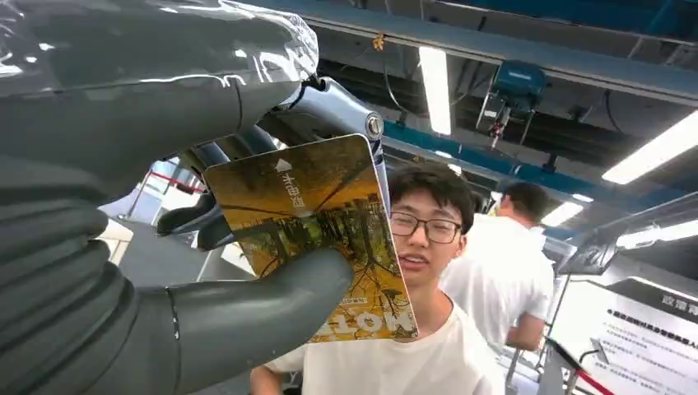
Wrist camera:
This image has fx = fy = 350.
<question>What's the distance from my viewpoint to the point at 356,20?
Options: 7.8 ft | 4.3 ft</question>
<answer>7.8 ft</answer>
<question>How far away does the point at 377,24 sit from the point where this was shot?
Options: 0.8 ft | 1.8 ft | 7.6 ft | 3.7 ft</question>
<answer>7.6 ft</answer>
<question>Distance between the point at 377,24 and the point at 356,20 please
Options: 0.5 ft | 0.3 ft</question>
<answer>0.5 ft</answer>
